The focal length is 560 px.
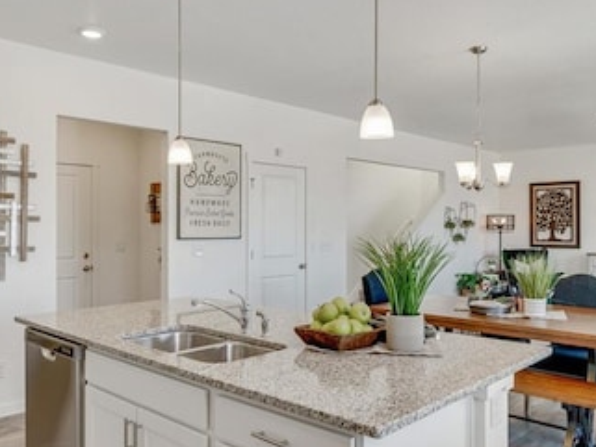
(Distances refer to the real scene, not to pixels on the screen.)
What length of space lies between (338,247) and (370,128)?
13.1 ft

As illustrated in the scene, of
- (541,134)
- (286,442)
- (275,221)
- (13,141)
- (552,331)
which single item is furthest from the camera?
(541,134)

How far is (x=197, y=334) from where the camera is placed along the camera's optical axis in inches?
98.8

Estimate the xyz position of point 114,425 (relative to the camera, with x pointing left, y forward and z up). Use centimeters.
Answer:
(72, 220, -79)

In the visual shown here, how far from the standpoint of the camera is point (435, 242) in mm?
8330

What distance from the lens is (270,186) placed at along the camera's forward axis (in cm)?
556

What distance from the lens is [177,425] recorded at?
6.19 feet

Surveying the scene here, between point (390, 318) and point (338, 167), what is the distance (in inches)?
171

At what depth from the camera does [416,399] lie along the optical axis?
4.84ft

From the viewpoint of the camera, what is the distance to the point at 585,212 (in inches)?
337

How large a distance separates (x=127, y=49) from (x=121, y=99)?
1.80 ft

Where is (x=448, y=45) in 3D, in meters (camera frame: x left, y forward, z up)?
(-1.03, 3.81, 1.22)

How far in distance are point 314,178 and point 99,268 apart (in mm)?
2473

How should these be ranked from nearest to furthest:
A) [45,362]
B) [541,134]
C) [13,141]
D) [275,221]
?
[45,362]
[13,141]
[275,221]
[541,134]

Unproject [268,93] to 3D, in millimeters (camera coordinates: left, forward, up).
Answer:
(272, 5219, 1207)

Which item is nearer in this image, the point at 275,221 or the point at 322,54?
the point at 322,54

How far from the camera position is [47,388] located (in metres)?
2.59

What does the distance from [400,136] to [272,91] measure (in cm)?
259

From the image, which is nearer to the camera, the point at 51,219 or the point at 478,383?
the point at 478,383

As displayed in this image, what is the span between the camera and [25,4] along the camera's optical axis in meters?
3.19

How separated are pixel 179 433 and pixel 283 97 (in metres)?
3.98

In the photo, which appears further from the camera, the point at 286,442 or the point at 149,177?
the point at 149,177

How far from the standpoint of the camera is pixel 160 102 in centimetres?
464
